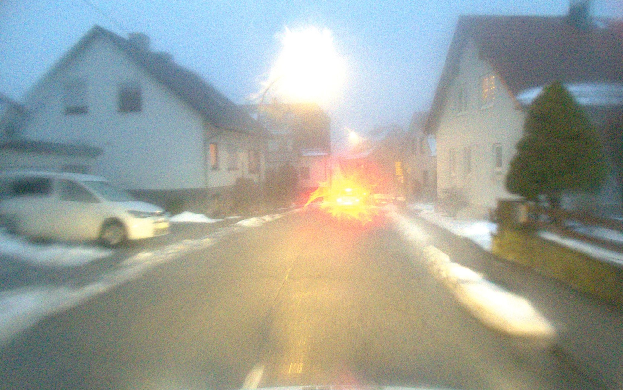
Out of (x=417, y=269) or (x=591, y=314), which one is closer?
(x=591, y=314)

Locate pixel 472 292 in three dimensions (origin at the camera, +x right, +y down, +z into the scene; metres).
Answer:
(2.17, 1.32, 7.26)

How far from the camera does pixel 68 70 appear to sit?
2525 centimetres

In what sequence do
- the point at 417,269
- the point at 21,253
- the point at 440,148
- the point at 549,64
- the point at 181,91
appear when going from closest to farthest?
the point at 417,269, the point at 21,253, the point at 549,64, the point at 181,91, the point at 440,148

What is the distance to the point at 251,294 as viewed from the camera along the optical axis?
7642 millimetres

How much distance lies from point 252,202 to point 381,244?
547 inches

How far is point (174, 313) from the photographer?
21.5 ft

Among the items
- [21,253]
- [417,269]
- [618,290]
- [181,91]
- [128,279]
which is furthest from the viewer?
[181,91]

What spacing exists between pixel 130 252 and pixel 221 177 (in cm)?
1480

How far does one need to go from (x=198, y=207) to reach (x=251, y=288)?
1716cm

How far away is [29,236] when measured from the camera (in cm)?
1311

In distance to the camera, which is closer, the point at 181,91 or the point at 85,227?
the point at 85,227

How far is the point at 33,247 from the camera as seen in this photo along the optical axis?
1340 centimetres

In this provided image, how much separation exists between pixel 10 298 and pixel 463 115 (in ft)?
71.2

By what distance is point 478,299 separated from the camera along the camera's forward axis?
6939 mm

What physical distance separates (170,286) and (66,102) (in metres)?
20.5

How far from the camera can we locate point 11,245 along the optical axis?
11.7 meters

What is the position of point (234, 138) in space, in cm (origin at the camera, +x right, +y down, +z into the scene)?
(-458, -285, 2927)

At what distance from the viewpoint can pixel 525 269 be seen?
9353 millimetres

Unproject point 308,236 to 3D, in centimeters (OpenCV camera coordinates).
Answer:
(-26, 135, 1645)

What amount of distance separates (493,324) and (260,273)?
15.1 ft

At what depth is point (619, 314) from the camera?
6.10 m

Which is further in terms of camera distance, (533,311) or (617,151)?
(617,151)
